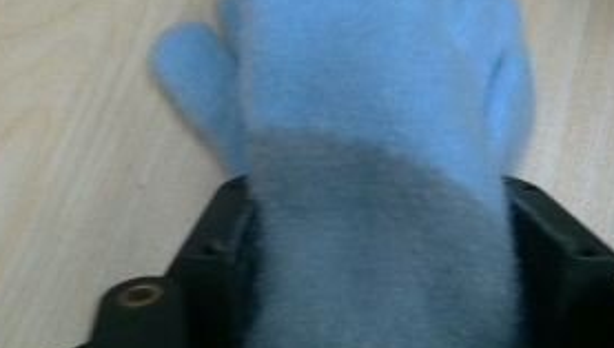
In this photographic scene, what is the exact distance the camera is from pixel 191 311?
0.071 m

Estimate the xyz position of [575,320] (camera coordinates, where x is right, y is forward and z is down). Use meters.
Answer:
(0.039, 0.068, 0.021)

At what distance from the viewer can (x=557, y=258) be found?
0.227 feet

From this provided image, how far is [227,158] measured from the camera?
10.8 cm

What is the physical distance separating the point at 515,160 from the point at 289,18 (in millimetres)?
61

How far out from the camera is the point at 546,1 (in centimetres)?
13.1

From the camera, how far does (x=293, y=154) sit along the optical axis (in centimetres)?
8.6

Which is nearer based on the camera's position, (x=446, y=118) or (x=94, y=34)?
(x=446, y=118)

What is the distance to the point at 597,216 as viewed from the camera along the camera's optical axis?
11.0cm

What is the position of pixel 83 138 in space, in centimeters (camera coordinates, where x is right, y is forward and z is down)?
(-5.6, 12.3, -0.9)

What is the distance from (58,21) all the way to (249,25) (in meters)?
0.071

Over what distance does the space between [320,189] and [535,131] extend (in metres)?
0.066

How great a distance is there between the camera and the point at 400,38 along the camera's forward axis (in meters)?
0.091

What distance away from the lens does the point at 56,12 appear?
13.6 cm

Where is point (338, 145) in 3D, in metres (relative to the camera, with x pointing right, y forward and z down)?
(0.006, 0.084, -0.005)

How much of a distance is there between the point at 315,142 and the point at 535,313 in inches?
1.81

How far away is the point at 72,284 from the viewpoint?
0.362ft

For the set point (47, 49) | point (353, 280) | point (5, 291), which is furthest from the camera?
point (47, 49)

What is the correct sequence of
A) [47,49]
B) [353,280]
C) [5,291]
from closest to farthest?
[353,280], [5,291], [47,49]

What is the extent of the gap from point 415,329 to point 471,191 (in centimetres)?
2.5

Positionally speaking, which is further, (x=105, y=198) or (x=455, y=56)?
(x=105, y=198)

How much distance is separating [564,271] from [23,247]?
0.113 meters

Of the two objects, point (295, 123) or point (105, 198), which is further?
point (105, 198)
